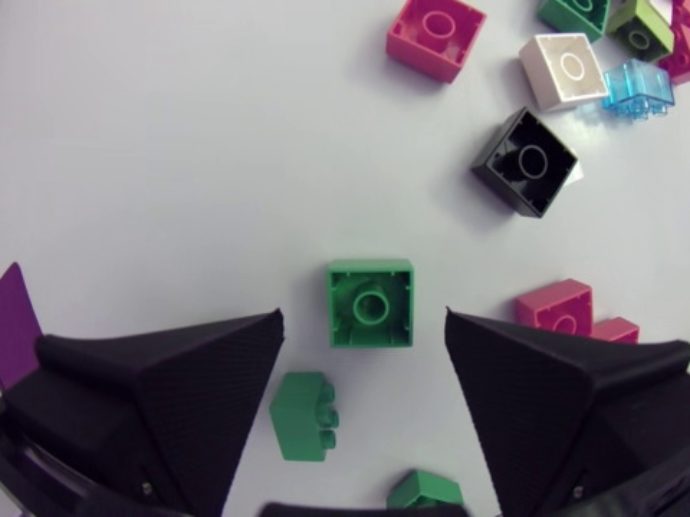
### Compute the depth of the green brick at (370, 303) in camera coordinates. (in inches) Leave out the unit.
5.0

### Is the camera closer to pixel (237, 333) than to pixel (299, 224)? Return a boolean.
True

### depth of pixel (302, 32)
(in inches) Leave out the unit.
4.8

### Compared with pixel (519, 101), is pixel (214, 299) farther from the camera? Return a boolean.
True

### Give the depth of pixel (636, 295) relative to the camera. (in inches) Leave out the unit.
5.1

